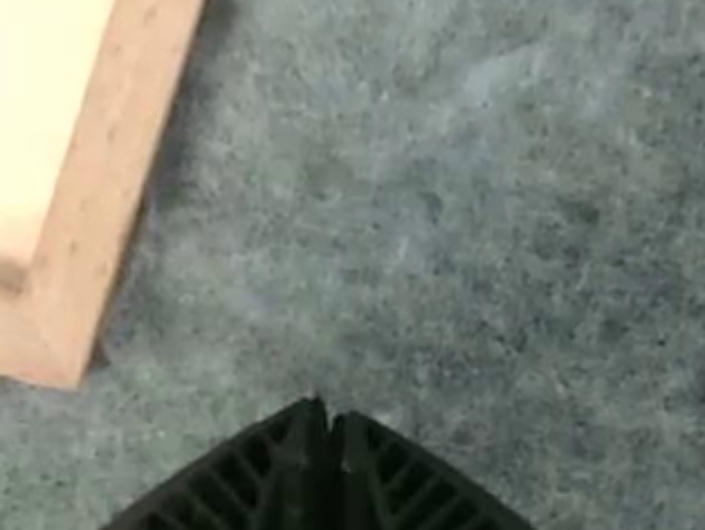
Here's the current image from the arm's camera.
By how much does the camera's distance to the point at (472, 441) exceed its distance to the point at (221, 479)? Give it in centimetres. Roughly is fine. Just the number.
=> 3
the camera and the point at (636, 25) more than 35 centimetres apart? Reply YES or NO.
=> NO
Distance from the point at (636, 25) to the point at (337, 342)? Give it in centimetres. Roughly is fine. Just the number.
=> 6
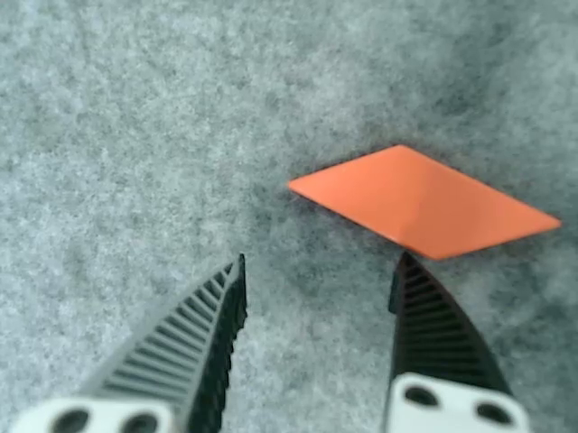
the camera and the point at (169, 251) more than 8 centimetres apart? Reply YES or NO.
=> YES
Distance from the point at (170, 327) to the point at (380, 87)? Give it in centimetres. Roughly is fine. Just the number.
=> 9
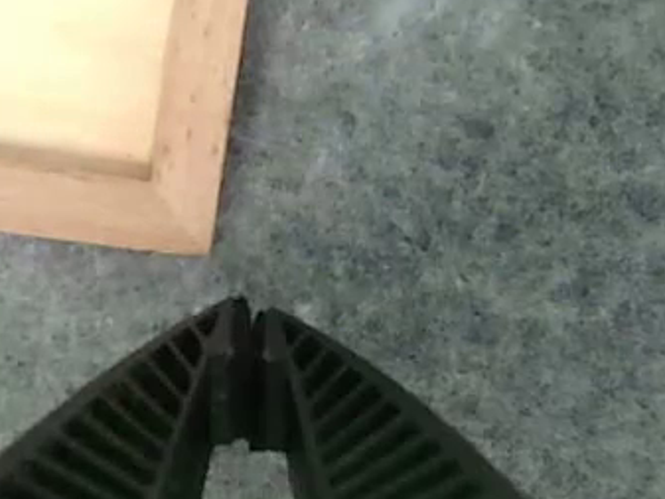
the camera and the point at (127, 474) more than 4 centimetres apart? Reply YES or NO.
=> YES
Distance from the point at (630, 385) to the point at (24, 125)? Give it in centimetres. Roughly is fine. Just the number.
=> 11
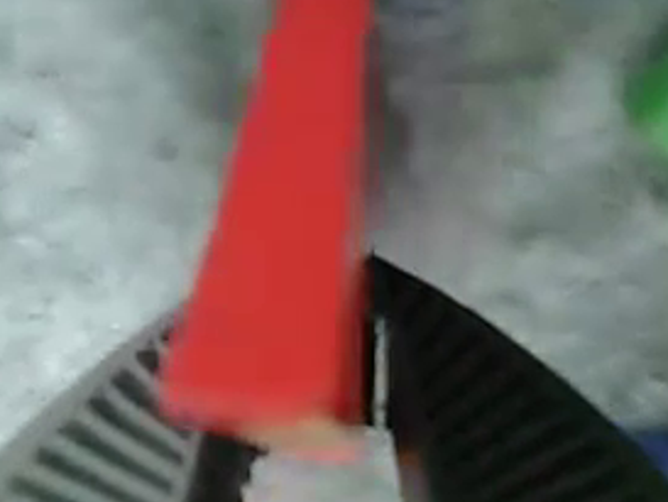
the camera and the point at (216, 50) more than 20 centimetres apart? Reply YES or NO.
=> NO
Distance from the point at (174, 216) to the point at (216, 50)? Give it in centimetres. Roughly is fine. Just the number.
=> 2
